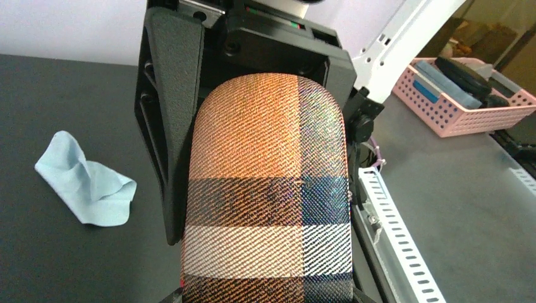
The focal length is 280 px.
Tell me the width of the light-blue cloth @ x=95, y=190 in the real world. Report lengths in inches.
2.6 inches.
What's the depth to the pink perforated basket? Report lengths in inches.
22.7 inches.
